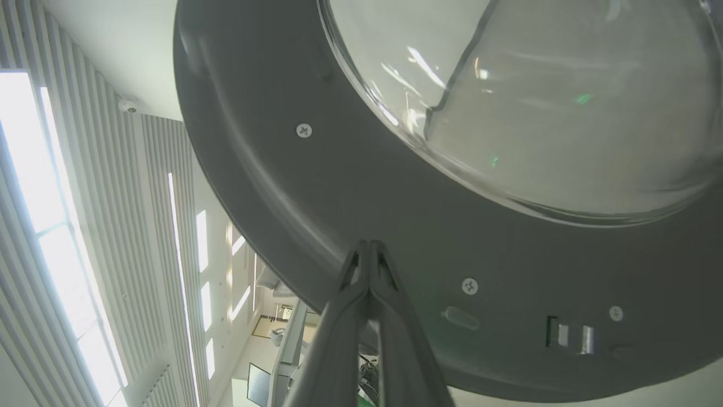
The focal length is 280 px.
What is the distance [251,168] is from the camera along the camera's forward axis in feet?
0.486
